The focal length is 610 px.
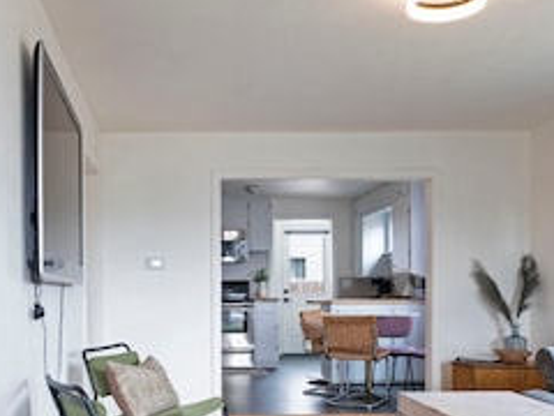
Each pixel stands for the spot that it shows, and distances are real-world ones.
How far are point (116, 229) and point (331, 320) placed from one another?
2083 mm

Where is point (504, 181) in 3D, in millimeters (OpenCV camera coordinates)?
(1835, -170, 5522)

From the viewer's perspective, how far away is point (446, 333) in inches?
206

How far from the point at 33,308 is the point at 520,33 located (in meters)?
2.80

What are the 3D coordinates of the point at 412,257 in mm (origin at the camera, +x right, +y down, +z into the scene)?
(1566, 652, 7708)

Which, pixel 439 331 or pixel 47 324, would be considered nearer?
pixel 47 324

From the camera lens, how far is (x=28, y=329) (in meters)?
2.35

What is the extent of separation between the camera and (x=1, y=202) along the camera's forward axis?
1.95 meters

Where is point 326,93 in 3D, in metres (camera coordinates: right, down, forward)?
(0.29, -0.72, 4.31)

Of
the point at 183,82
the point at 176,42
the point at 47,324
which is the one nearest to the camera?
the point at 47,324

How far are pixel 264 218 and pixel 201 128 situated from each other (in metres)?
4.39

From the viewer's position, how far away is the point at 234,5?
9.72 feet

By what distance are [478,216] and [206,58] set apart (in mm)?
2926

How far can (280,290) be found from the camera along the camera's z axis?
30.9 ft

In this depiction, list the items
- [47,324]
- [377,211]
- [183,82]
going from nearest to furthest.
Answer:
[47,324]
[183,82]
[377,211]

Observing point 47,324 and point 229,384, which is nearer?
point 47,324

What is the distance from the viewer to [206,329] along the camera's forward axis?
4.88 metres

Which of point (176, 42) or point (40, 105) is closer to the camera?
point (40, 105)

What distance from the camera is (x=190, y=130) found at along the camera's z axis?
506 cm

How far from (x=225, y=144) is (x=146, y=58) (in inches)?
67.0

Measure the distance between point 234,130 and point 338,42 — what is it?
1.79 metres

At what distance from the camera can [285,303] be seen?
902 centimetres

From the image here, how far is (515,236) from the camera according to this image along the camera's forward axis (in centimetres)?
548
